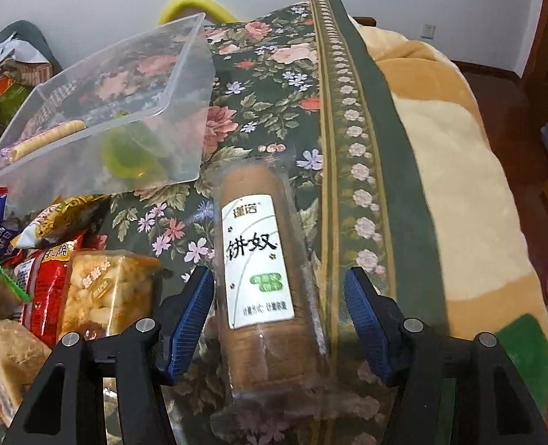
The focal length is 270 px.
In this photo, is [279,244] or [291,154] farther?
[291,154]

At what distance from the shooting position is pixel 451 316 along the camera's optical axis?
0.102 metres

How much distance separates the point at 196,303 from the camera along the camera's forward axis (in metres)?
0.091

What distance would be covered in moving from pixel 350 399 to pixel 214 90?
0.269m

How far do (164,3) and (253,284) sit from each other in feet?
4.679

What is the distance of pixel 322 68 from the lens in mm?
231

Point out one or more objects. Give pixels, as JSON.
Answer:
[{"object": "clear bin", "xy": [119, 93]}]

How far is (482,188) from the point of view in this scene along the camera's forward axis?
0.156 m

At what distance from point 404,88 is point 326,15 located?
282mm

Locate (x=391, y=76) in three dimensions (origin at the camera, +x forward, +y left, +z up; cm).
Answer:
(20.2, -10.7, 13.2)

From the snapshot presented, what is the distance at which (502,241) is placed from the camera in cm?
13.5

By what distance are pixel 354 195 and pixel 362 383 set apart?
9.9 cm

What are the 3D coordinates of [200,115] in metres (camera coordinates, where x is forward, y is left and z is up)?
(0.190, 0.056, 0.081)

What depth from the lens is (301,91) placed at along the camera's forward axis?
21.6 centimetres

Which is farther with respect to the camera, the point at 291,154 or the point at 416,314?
the point at 291,154

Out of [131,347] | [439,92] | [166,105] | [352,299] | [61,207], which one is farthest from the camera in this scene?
[439,92]

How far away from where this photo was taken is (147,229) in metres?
0.162

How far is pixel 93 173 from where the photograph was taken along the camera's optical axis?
16.1 cm
